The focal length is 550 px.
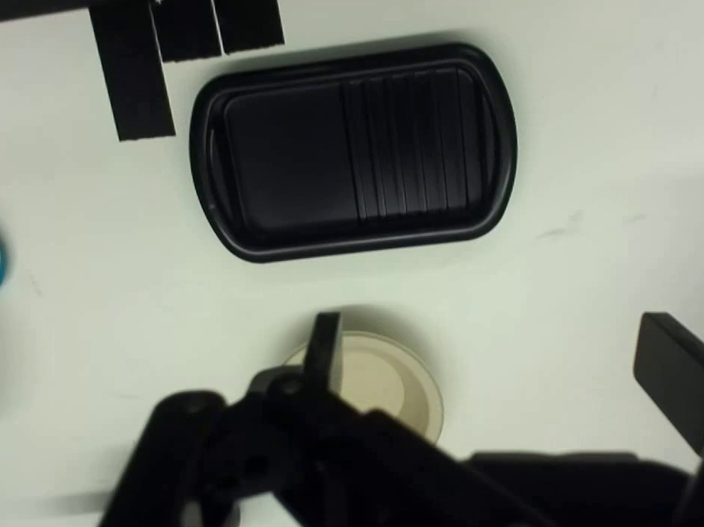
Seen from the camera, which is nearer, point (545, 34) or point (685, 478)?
point (685, 478)

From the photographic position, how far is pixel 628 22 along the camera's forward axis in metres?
0.40

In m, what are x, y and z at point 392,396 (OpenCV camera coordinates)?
(0.039, 0.127, 0.520)

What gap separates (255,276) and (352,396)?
0.15 metres

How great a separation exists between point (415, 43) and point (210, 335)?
1.036 feet

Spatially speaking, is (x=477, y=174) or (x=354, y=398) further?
(x=354, y=398)

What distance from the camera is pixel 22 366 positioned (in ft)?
1.80

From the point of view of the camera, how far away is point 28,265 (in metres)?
0.50

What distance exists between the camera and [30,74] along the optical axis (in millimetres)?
454

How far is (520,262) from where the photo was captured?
0.46 meters

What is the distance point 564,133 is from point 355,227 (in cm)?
18.2

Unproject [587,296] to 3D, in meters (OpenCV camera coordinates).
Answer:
(0.205, 0.029, 0.468)

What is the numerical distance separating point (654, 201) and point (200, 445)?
17.42 inches

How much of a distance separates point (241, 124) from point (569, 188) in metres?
0.27

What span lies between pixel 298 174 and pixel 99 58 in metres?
0.18

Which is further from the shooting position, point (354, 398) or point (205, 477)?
point (354, 398)

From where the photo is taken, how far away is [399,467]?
85 mm

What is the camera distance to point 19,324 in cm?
53.1

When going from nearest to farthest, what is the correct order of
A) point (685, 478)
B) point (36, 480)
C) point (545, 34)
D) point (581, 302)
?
point (685, 478), point (545, 34), point (581, 302), point (36, 480)

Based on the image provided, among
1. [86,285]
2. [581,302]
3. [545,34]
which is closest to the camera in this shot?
[545,34]

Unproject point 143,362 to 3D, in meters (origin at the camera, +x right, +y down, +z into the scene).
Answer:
(-0.199, 0.095, 0.537)

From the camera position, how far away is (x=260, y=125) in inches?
17.11

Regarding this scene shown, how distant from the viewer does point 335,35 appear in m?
0.42
